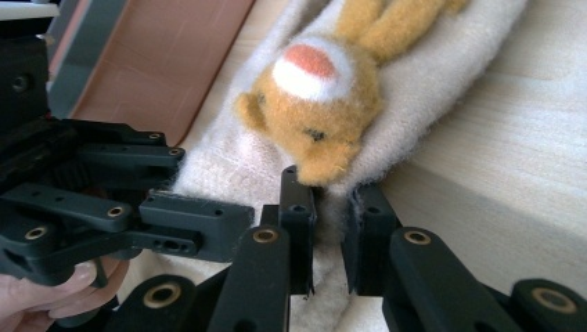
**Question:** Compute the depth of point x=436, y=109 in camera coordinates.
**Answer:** 99 mm

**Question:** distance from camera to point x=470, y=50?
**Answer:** 100 mm

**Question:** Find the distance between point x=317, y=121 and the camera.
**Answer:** 93 mm

